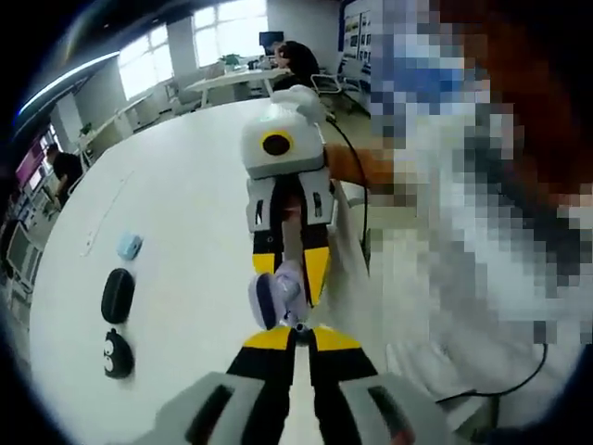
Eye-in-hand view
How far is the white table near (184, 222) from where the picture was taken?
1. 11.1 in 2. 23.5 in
1
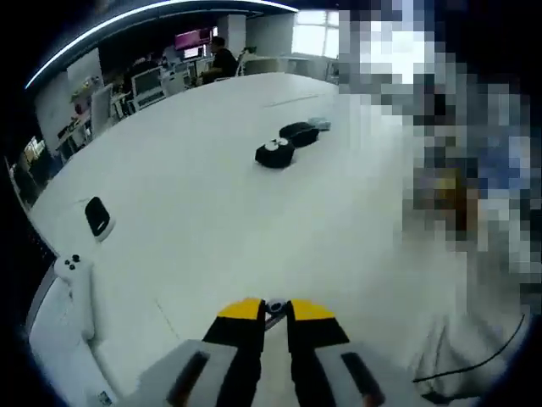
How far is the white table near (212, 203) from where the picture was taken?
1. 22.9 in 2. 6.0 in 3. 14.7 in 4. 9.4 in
4
